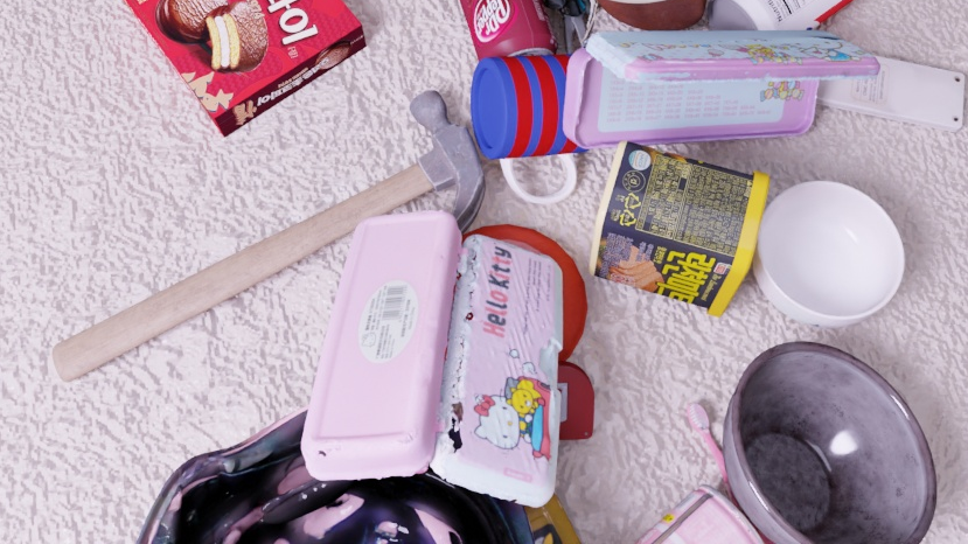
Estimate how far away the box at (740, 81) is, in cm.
75.9
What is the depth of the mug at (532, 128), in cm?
79.8
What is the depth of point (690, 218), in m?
0.707
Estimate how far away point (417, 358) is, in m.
0.636
